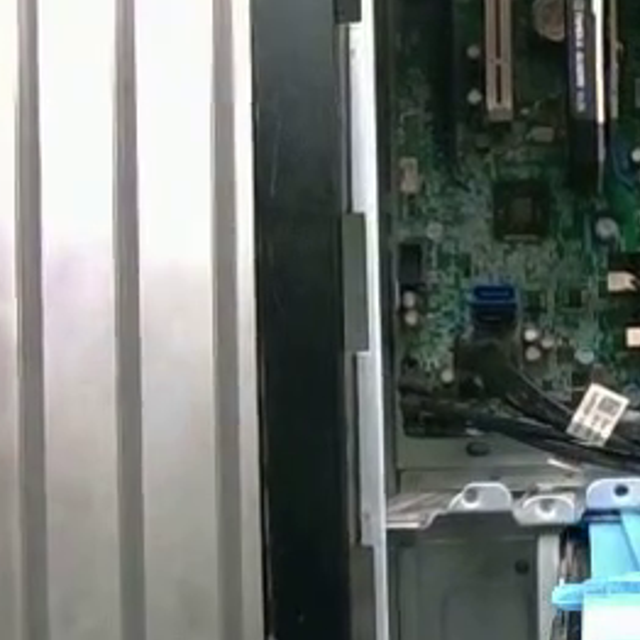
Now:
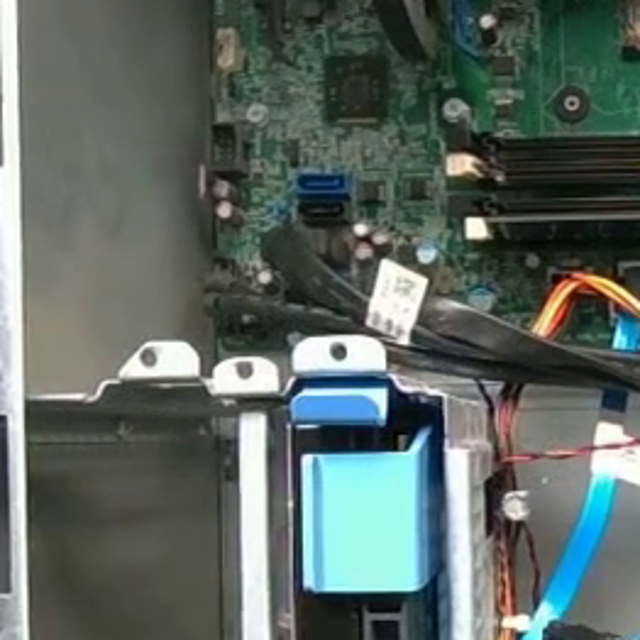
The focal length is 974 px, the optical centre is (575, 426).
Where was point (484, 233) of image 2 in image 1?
out of view
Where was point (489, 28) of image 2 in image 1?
[639, 160]
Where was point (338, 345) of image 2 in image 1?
[621, 486]
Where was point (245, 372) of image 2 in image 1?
[547, 507]
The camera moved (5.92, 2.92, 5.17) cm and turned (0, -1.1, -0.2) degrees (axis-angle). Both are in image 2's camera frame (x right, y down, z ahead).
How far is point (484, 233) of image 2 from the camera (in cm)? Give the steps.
In image 1: out of view, so can't triangulate
Depth ~ 30.1 cm
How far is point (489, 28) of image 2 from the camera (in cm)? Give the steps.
In image 1: (639, 160)
Lens distortion: small
Without the rotation = (639, 160) rotated by (0, 1.1, 0.2) degrees = (659, 160)
Disparity in x = 659 - 489 = 170 px
Pixels from centre = 659 - 575 = 84 px
Depth = (focal length * move right - pixels from centre * move ahead) / disparity = (974 * 5.92 - 84 * 5.17) / 170 = (5766.08 - 434.28) / 170 = 5331.8 / 170 = 31.4 cm
